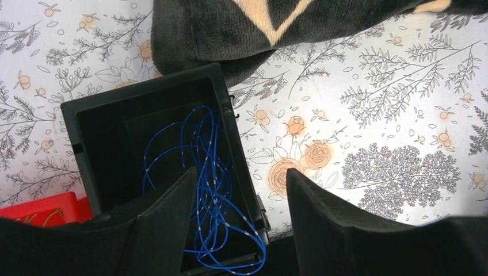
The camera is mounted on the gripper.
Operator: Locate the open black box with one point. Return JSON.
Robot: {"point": [115, 126]}
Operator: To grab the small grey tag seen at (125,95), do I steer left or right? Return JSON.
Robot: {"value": null}
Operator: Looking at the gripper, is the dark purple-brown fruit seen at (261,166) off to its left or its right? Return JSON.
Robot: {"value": null}
